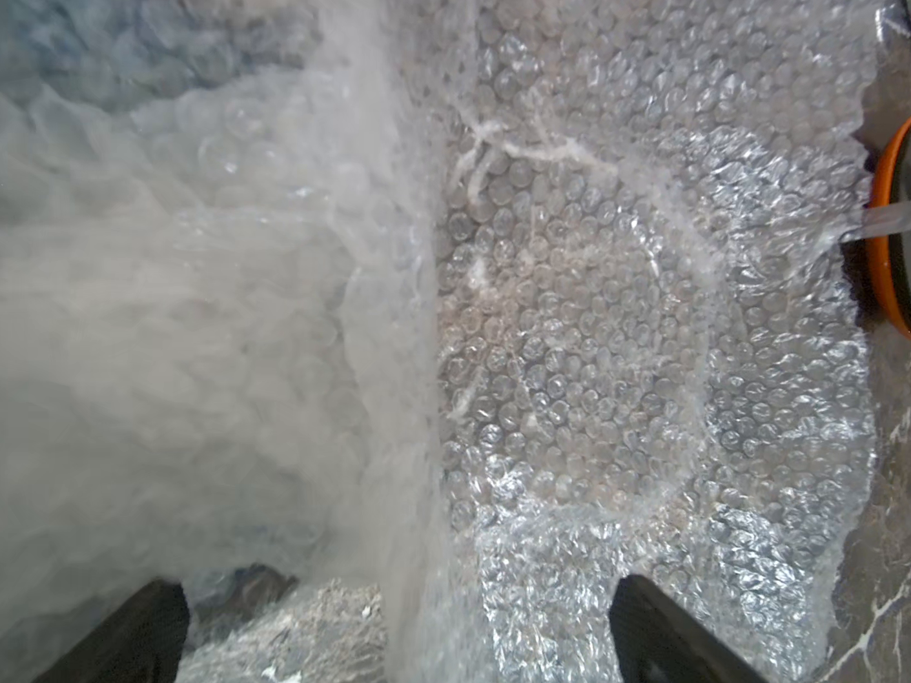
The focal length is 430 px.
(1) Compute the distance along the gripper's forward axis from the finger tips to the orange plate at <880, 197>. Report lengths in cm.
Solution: Looks like 22.2 centimeters.
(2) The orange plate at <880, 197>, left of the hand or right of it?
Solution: Right, as far as I can tell.
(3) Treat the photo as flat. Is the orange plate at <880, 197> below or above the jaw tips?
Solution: The orange plate at <880, 197> appears above the jaw tips in the photo.
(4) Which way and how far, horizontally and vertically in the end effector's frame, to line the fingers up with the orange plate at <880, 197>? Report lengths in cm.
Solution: You'd move 30.6 centimeters to the right and 4.8 centimeters up.
